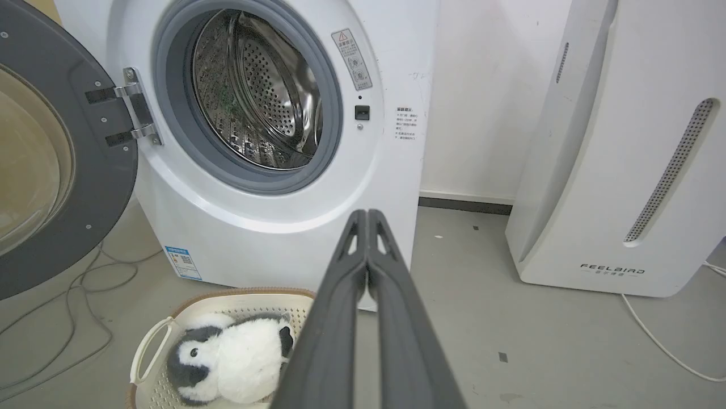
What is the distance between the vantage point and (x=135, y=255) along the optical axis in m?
0.870

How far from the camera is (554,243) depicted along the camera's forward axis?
0.637 metres

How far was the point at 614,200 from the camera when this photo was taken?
54.3cm

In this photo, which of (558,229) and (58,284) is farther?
(58,284)

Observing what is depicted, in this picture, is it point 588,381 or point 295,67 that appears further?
point 295,67

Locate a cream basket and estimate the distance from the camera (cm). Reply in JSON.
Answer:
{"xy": [171, 335], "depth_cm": 48.9}

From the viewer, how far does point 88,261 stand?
84.5 cm

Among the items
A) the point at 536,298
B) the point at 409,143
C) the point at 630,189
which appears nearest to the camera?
the point at 409,143

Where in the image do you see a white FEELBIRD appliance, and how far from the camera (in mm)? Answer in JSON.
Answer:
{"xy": [618, 147], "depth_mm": 488}

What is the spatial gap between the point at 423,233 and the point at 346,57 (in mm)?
666

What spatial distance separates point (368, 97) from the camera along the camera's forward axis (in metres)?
0.409

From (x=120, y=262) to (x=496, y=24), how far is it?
128.9 cm

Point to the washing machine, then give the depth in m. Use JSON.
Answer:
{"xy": [272, 227], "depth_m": 0.574}

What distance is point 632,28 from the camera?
40.3 centimetres

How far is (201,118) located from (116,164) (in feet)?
0.558

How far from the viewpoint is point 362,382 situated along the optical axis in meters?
0.540

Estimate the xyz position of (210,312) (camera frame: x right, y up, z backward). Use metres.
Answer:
(-0.303, -0.220, -0.548)

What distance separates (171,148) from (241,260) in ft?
0.909

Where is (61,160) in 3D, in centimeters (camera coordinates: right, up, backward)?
(-46.7, 6.4, -41.0)

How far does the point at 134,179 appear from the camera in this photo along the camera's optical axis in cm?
51.3

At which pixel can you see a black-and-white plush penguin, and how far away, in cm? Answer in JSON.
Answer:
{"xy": [232, 358], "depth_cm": 46.3}
